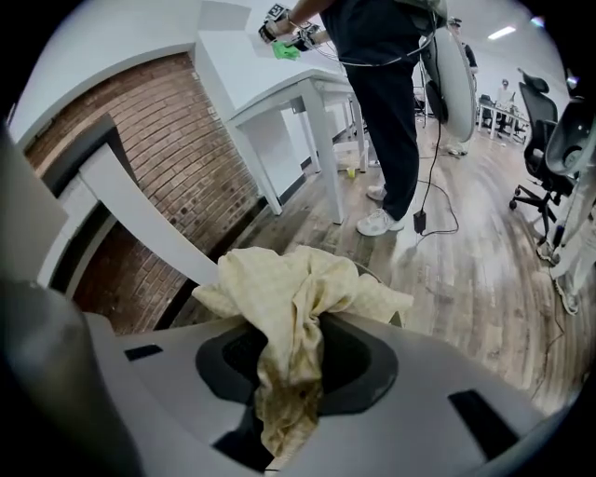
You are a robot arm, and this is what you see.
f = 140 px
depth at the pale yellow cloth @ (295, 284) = 0.098 meters
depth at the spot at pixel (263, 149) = 0.829 meters
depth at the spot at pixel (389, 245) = 0.611 meters
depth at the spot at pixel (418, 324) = 0.371 meters
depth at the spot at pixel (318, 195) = 1.072 meters
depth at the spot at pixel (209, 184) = 0.802 meters
